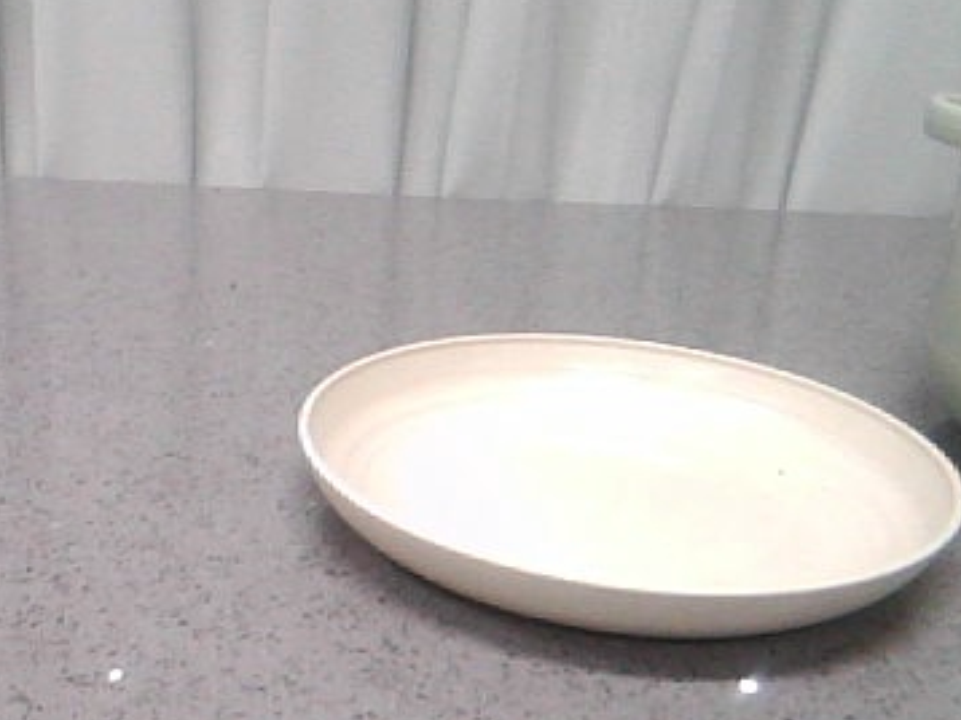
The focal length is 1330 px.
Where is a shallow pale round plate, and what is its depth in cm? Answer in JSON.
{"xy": [581, 479], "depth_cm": 43.8}
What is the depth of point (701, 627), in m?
0.336
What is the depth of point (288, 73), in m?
0.810
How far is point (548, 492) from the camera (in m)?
0.426
